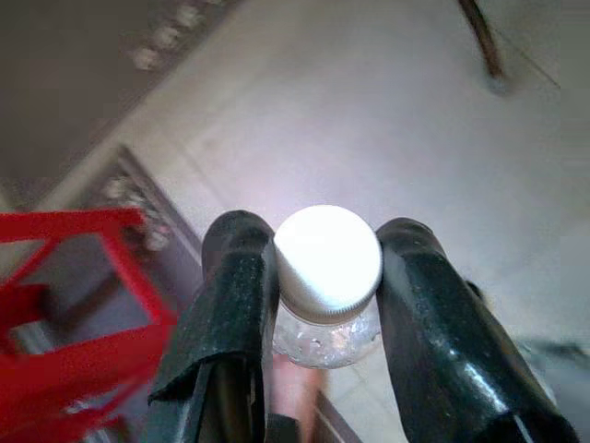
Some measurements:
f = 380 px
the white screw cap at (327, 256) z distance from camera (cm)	8.7
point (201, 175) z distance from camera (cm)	79.6
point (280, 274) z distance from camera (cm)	8.7
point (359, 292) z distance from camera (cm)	8.4
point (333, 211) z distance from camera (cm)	9.2
